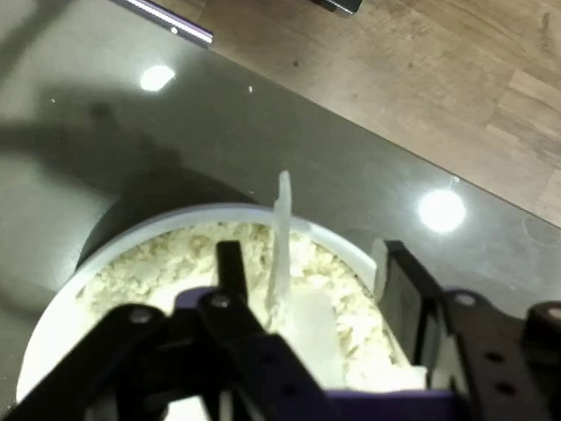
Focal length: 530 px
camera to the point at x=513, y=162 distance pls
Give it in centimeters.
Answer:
131.5
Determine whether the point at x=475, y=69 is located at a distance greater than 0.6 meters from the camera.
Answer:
Yes
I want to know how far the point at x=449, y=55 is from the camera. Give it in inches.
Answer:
48.5
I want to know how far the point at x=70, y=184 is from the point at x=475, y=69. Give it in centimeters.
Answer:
117.5
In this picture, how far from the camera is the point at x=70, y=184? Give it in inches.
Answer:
9.6
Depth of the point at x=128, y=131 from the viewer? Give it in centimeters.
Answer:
24.6
